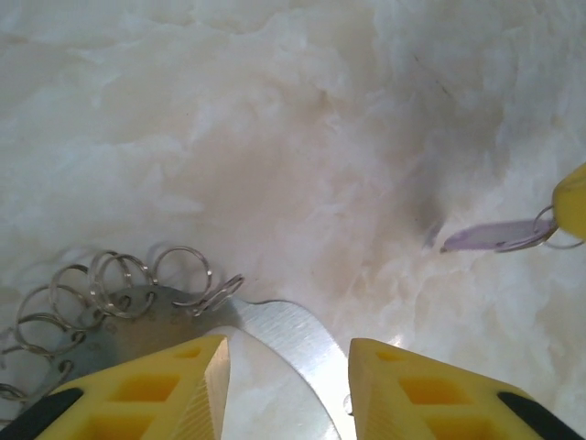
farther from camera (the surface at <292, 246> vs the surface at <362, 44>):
the surface at <362, 44>
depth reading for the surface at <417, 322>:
17 centimeters
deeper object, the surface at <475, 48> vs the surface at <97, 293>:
the surface at <475, 48>
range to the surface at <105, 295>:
13 centimeters
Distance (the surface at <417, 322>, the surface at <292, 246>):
7 centimeters
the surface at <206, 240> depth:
15 centimeters
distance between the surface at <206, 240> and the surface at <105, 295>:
4 centimeters
